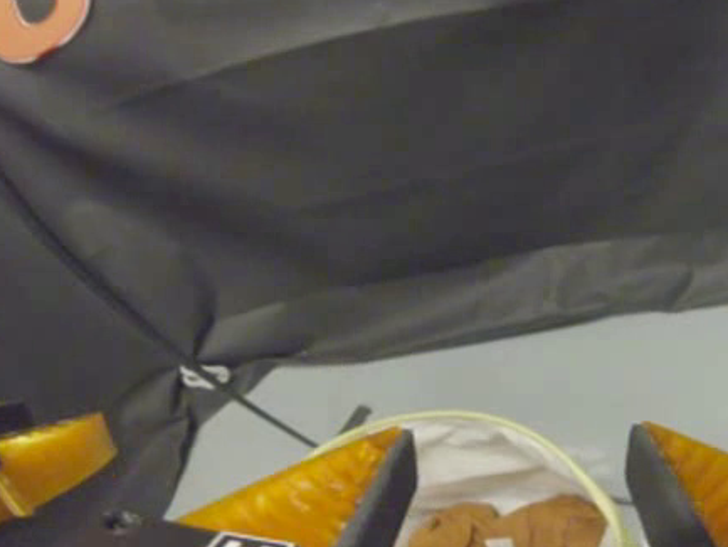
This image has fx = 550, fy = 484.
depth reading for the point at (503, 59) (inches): 34.1
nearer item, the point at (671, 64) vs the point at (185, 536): point at (185, 536)
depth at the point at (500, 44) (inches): 33.3
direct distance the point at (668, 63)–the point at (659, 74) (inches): 1.2
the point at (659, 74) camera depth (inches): 32.4
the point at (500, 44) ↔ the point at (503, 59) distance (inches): 1.3
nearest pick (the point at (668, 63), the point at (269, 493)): point at (269, 493)
